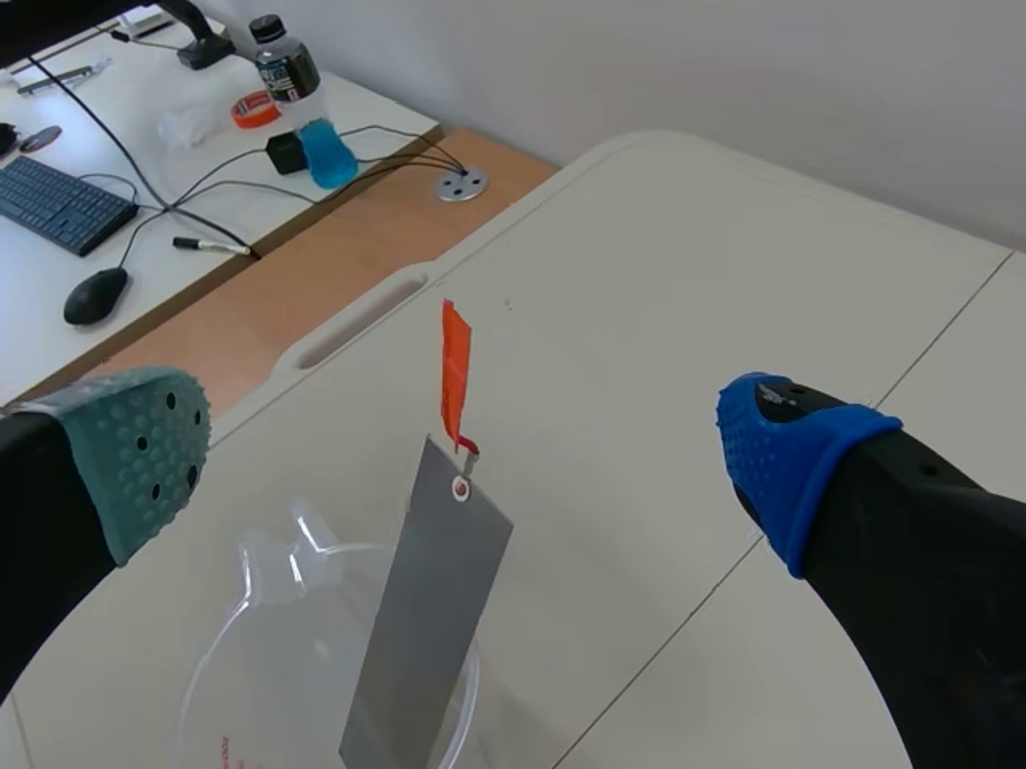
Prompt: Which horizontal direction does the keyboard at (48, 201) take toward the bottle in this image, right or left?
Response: right

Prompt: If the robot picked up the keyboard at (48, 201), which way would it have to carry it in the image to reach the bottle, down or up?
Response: up

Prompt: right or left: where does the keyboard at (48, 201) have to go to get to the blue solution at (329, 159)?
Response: right

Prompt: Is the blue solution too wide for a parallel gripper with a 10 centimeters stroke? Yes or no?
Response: no

